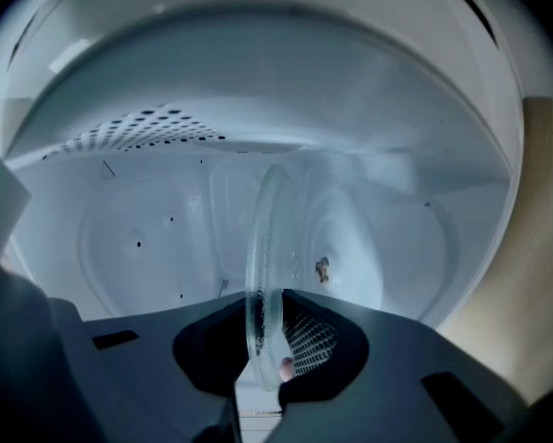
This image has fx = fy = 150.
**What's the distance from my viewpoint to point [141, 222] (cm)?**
12.6 centimeters

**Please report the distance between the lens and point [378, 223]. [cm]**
9.9 centimeters

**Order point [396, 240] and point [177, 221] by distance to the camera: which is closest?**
Point [396, 240]

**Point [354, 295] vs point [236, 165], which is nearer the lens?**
Point [354, 295]

